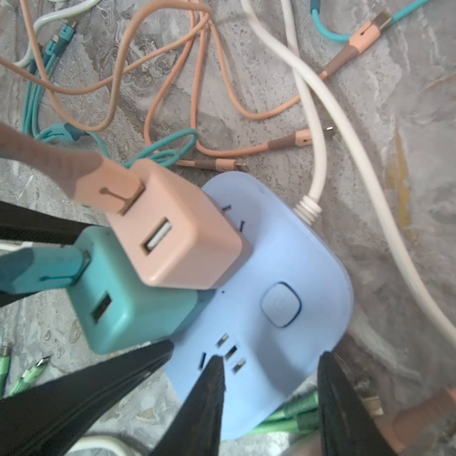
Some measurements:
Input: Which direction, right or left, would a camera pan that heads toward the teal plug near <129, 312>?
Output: Left.
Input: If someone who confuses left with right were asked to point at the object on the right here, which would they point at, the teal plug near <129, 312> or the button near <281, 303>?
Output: The teal plug.
